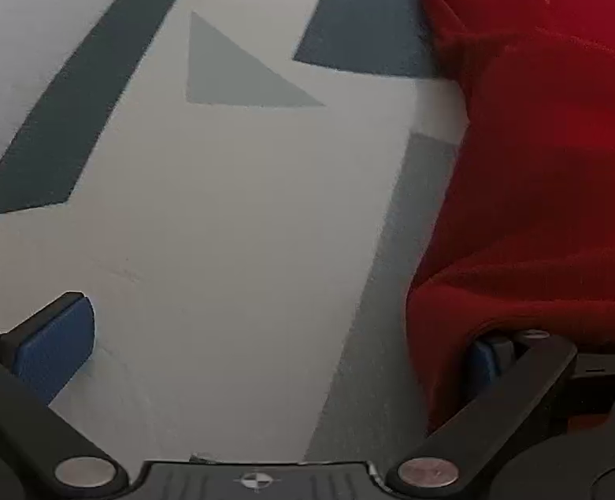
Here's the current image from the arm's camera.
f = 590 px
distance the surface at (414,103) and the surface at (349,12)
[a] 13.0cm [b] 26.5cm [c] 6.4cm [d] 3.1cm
c
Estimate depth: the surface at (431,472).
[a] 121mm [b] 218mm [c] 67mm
c
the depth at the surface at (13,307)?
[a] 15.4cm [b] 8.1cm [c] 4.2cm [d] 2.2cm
a
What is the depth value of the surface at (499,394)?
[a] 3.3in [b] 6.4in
a
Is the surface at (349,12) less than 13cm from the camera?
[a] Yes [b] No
b
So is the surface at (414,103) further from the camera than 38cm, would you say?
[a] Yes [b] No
b
